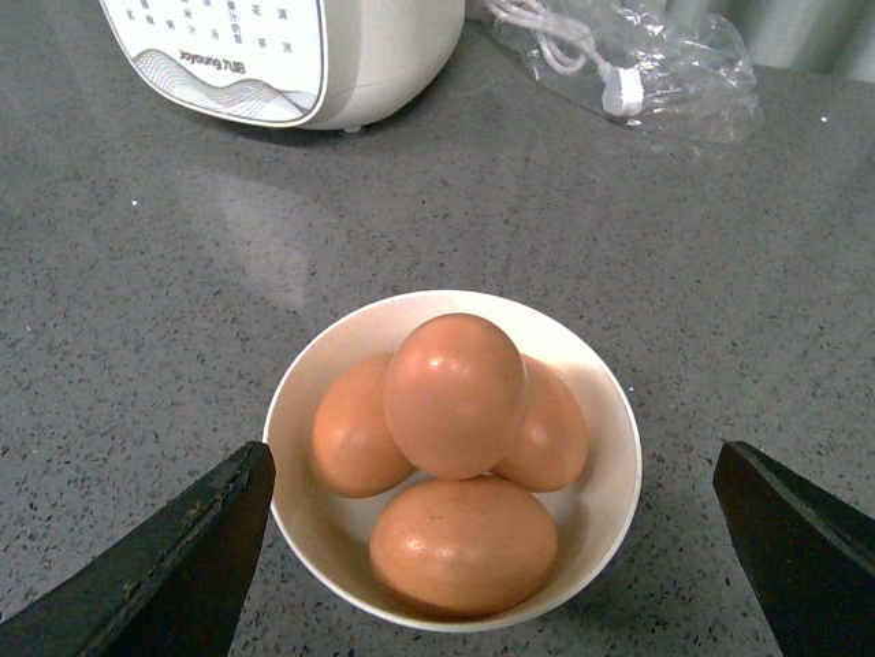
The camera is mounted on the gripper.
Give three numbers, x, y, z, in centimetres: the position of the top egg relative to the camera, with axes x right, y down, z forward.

(0.5, 1.2, 14.0)

